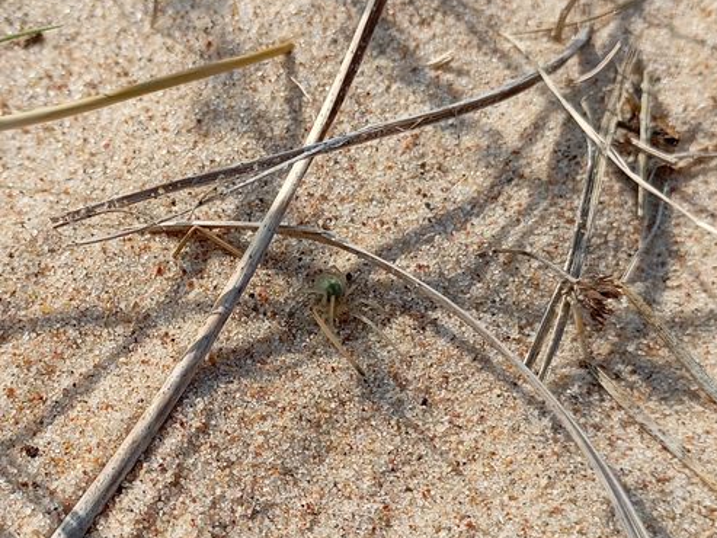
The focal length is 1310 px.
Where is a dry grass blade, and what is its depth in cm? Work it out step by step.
Position in the image: (329, 143)
Edge pixels: (58, 226), (608, 60)
Span in the image = √((608 − 58)² + (226 − 60)²) = 575 px
Actual span ≈ 9.7 cm
Depth = focal length × actual span ÷ span in the image = 1310 × 9.7 ÷ 575 = 22.1 cm
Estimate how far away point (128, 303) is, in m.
0.216
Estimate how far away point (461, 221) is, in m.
0.227
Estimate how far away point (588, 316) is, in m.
0.221
